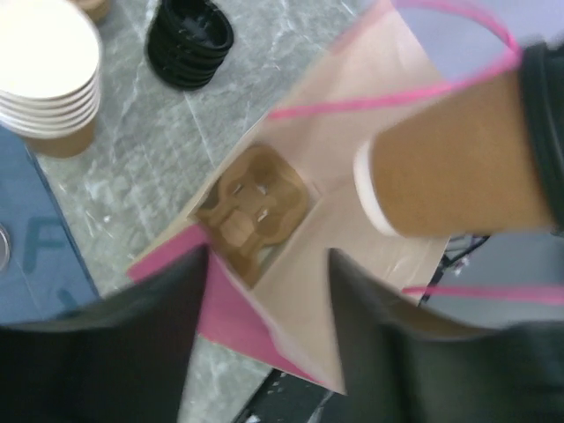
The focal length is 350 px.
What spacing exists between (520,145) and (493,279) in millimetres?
555

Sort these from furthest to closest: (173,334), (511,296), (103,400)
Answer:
(511,296)
(173,334)
(103,400)

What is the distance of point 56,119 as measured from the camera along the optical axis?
0.269 metres

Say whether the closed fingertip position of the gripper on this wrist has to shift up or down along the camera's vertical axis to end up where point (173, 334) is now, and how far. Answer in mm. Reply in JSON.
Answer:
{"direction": "down", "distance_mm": 18}

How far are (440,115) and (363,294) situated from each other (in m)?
0.108

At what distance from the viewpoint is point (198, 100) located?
45.5 centimetres

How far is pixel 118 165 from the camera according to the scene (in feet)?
1.291

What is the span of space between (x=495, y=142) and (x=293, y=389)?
0.368 metres

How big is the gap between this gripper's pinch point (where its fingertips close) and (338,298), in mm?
41

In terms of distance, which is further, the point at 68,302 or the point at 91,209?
the point at 91,209

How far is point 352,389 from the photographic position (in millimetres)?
97

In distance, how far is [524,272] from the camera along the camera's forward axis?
0.629m

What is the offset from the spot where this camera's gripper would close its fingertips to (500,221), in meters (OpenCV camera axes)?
(0.104, -0.014, 0.003)

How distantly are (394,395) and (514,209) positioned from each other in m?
0.118

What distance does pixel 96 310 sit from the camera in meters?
0.079

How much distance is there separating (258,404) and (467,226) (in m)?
0.330

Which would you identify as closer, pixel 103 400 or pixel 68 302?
pixel 103 400

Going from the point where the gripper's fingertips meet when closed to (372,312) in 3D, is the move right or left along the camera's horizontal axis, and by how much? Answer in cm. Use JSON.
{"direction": "right", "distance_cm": 2.7}

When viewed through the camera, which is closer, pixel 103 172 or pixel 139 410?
pixel 139 410

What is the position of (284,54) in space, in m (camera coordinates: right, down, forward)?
(0.005, -0.248, 0.535)

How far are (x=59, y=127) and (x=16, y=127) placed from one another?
0.098 ft

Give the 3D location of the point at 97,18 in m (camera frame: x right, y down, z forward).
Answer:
(-0.207, -0.221, 0.385)

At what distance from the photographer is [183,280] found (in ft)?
0.364

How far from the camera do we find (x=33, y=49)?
0.791 feet

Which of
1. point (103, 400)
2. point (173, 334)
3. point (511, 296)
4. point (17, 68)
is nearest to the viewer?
point (103, 400)

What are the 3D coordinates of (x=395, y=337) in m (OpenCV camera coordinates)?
(0.020, 0.022, 0.061)

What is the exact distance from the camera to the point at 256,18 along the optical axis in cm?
53.1
